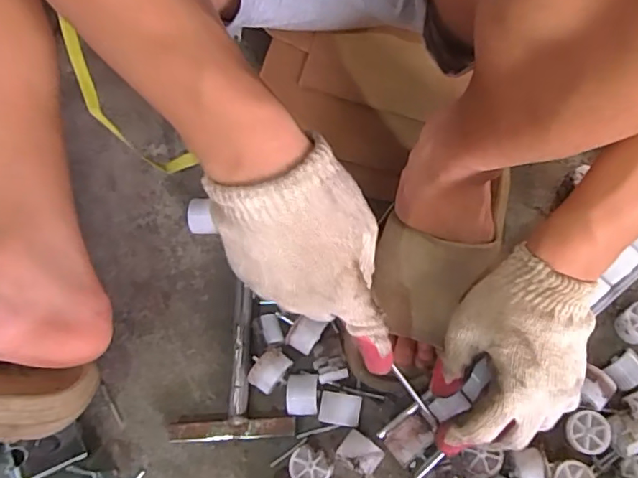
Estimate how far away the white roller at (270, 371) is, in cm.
46.1
